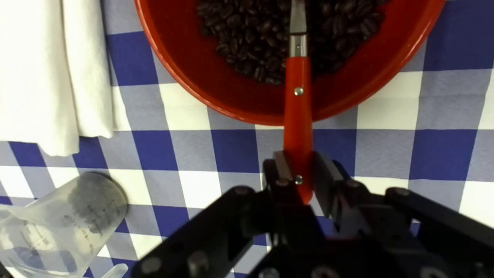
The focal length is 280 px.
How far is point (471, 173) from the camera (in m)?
0.22
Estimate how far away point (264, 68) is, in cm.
19.8
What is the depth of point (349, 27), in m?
0.18
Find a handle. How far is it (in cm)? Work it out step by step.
Position in the image: (297, 136)
Opposite edges: (284, 130), (311, 130)
Size in pixels = 311 - 284 = 27 px
Physical size ~ 1.5 cm
Depth = focal length * physical size / size in pixels = 280 * 1.5 / 27 = 15.6 cm
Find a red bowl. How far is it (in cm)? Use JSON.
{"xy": [246, 99], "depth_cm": 19.1}
